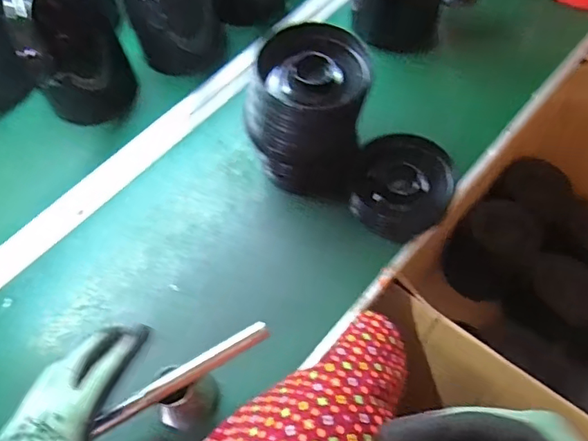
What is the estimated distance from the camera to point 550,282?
33.04 inches

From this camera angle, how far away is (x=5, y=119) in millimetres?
732

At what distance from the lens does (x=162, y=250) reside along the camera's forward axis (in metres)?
0.598

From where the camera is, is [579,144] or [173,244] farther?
[579,144]

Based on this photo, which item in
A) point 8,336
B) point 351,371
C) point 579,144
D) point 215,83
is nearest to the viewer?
point 351,371

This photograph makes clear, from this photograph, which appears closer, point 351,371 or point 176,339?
point 351,371

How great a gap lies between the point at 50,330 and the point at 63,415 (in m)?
0.228

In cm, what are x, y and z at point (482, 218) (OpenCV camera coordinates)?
(33.2, -0.4, 88.8)

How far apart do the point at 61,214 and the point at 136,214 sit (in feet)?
0.311

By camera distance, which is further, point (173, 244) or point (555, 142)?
point (555, 142)

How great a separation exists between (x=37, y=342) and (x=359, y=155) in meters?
0.429

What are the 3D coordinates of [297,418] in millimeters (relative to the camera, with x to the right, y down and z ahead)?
(3, 156, 397)

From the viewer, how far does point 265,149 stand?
58.3cm

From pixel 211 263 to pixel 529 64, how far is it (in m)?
0.594

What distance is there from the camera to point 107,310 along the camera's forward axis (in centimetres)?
57.1

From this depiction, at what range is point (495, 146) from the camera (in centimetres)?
64.0

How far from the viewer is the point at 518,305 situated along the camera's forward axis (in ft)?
2.806

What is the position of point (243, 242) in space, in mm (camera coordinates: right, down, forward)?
(-62, 28, 619)

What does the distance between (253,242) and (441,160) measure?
246 millimetres

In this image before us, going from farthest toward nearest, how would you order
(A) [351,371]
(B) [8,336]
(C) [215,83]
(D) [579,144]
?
(D) [579,144] > (C) [215,83] > (B) [8,336] > (A) [351,371]

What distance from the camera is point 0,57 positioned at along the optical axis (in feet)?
2.329

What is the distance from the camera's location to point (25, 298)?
57.9 centimetres
